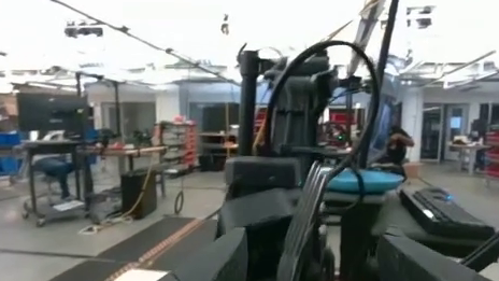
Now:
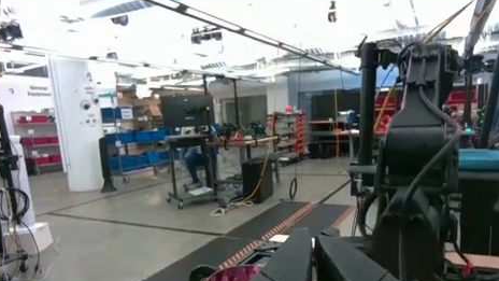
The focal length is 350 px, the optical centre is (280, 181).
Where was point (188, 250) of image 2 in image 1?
[46, 277]
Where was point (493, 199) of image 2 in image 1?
[370, 222]
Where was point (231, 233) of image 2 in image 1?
[103, 254]
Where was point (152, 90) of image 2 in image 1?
[13, 86]
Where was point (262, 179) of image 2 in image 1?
[144, 192]
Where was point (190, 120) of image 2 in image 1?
[57, 123]
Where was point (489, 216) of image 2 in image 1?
[367, 241]
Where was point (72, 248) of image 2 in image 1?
out of view
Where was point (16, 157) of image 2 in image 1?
out of view
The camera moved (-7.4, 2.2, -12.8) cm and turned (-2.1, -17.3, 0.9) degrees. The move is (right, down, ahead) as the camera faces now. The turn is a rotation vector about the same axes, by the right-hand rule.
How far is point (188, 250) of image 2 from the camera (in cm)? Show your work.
Same point in image 1: (46, 277)
Lens distortion: small
Corrected for the turn = (46, 277) rotated by (2.1, 17.3, -0.9) degrees = (179, 254)
Disparity in x = 179 - 188 = -9 px, too small to triangulate
Estimated depth ≈ 316.6 cm
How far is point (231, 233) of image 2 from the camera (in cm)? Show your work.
Same point in image 1: (103, 254)
Lens distortion: small
Corrected for the turn = (103, 254) rotated by (2.1, 17.3, -0.9) degrees = (223, 236)
Disparity in x = 223 - 231 = -8 px, too small to triangulate
Estimated depth ≈ 355.1 cm
